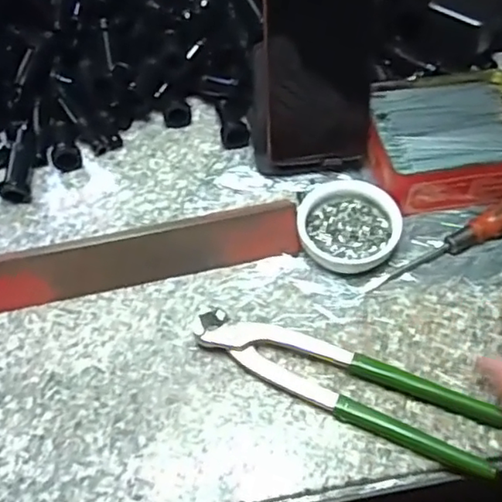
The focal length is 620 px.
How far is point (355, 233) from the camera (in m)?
0.44
